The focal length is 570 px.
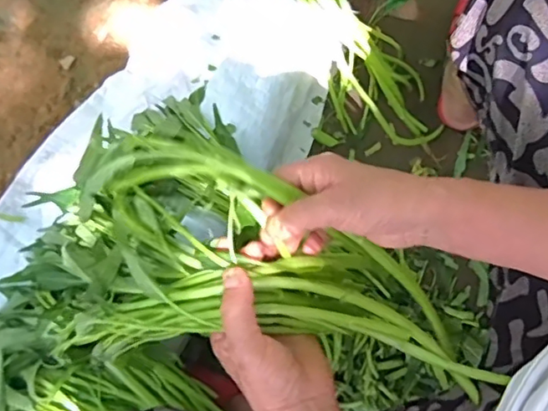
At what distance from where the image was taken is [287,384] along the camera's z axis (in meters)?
0.391

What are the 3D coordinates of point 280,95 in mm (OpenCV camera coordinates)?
(11, -149, 756)

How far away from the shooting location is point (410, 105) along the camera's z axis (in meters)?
0.865

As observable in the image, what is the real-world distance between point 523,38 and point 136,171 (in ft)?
1.018

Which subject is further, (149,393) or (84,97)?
(84,97)

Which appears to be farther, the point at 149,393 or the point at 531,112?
the point at 149,393

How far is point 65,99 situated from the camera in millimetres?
889

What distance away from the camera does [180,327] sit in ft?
1.370

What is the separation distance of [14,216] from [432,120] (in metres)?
0.618

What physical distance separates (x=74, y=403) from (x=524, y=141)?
55.3 centimetres

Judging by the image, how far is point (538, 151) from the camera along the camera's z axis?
41.6 cm

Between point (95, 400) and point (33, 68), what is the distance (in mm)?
523

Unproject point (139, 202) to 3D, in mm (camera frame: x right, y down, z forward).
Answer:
(-101, -3, 450)

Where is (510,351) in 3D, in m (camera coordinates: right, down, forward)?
(0.187, 0.114, 0.437)

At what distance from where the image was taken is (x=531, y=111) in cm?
41.2

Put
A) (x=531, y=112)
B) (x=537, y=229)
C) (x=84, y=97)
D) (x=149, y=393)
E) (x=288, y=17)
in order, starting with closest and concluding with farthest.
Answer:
(x=537, y=229) < (x=531, y=112) < (x=149, y=393) < (x=288, y=17) < (x=84, y=97)

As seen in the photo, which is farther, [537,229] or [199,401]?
[199,401]

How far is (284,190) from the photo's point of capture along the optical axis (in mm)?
418

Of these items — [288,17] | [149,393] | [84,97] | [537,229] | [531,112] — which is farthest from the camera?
[84,97]

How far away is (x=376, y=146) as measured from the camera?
2.784ft

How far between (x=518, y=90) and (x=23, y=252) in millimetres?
684

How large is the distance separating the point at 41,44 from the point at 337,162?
2.276ft

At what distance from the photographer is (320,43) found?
2.673 feet
